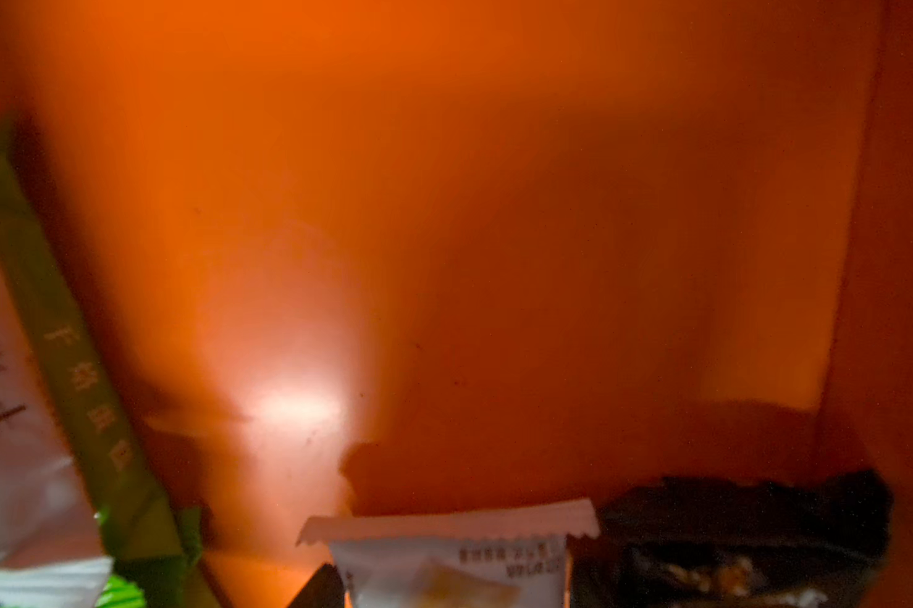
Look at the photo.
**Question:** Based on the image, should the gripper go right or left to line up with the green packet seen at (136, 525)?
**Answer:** left

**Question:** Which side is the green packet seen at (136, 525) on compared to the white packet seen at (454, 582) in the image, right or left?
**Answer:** left

